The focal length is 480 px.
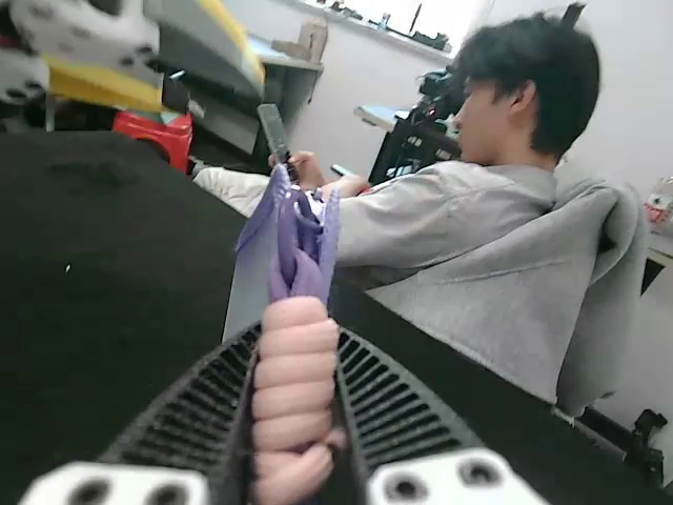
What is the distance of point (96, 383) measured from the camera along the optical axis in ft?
1.112

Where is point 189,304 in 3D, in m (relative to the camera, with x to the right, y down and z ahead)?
(-0.129, 0.053, 0.440)

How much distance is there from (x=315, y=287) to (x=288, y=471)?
4.3 centimetres

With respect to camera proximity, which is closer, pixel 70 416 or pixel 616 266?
pixel 70 416

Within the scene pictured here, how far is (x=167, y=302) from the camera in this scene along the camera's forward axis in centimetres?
43.3

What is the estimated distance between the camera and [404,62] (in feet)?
7.413

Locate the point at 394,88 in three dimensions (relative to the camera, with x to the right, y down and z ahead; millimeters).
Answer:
(311, -762, 2306)

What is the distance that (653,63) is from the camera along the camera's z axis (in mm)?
1596

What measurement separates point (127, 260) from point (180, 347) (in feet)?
0.408

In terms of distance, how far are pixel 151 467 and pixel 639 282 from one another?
0.696m

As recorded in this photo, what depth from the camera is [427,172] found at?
2.214 feet

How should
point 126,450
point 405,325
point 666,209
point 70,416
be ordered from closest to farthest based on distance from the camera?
point 126,450, point 70,416, point 405,325, point 666,209

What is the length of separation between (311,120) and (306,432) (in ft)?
8.651

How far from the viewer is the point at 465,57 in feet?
2.368

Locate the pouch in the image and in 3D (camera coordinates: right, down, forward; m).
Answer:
[286, 238], at (-0.012, -0.002, 0.125)

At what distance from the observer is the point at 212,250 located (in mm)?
526

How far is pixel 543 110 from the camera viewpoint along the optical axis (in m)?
0.665

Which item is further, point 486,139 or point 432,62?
point 432,62
